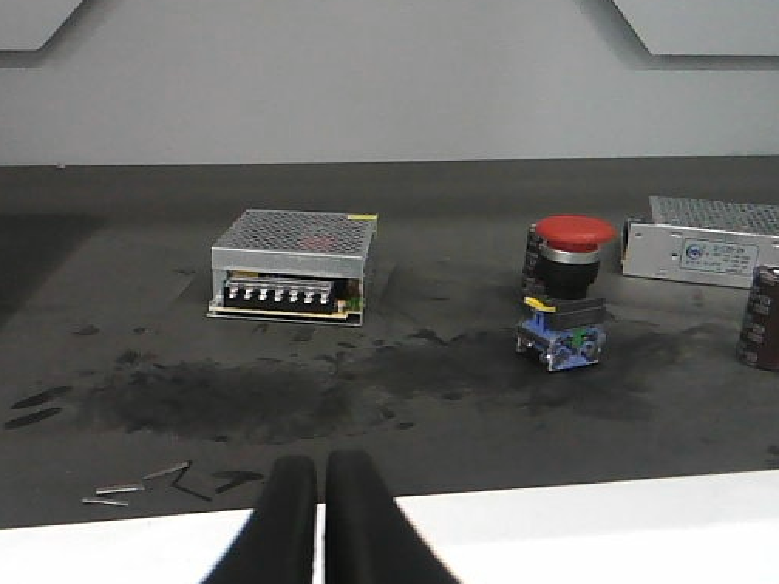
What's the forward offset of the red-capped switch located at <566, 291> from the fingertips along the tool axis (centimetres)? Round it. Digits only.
27
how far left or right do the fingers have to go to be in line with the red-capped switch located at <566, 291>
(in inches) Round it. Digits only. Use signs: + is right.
5
